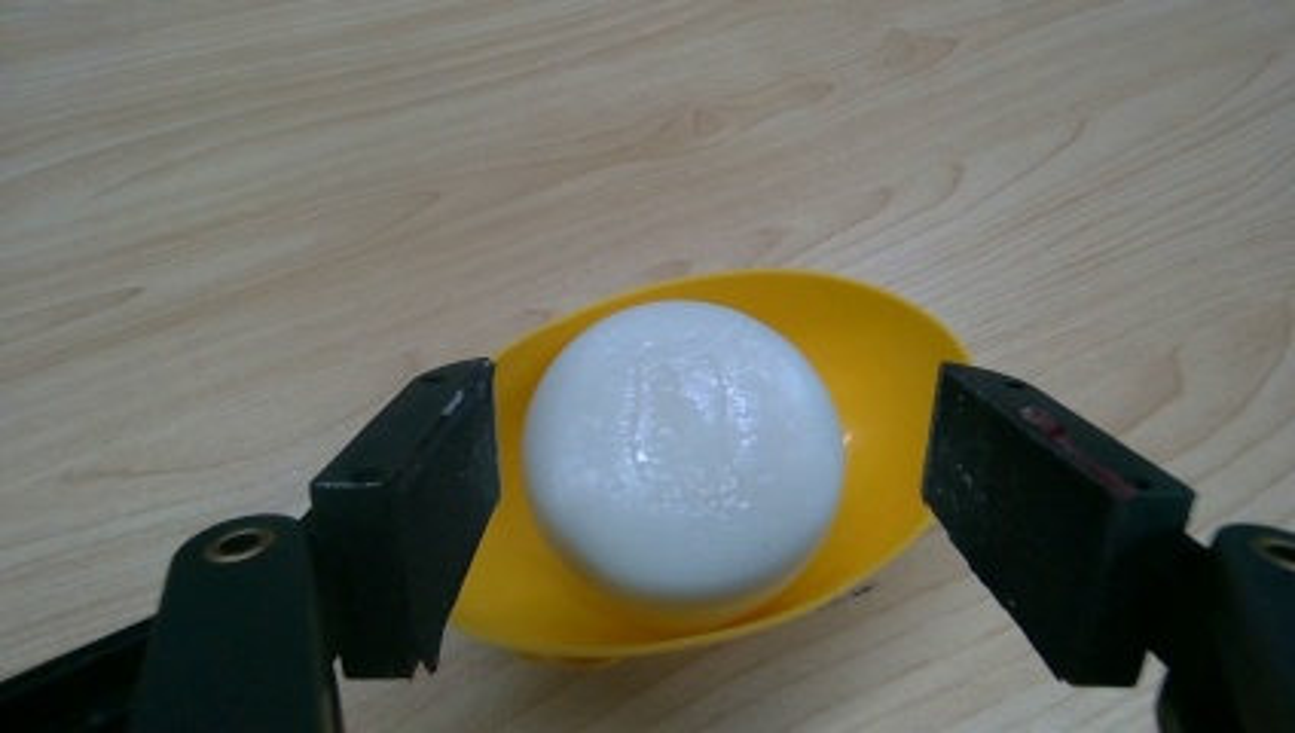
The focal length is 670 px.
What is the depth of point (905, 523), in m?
0.133
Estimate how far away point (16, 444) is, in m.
0.184
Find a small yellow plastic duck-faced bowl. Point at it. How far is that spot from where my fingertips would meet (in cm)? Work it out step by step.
Where the fingertips would meet: at (704, 411), depth ≈ 11.4 cm
Small yellow plastic duck-faced bowl: at (875, 343), depth ≈ 15.9 cm
Ahead = object depth - fingertip depth = 15.9 - 11.4 = 4.5 cm
Right of the fingertips ≈ 4.5 cm
Down from the fingertips ≈ -1.3 cm
Straight-line distance = sqrt(ahead^2 + right^2 + down^2) = sqrt(4.5^2 + 4.5^2 + (-1.3)^2) = 6.5 cm
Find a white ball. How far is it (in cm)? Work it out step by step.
Location: (682, 444)
Opposite edges: (550, 366), (816, 544)
Apparent size = sqrt((816 - 550)^2 + (544 - 366)^2) = 320 px
Physical size ≈ 6.2 cm
Distance = focal length * physical size / apparent size = 670 * 6.2 / 320 = 13.0 cm
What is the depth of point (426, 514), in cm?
7.3
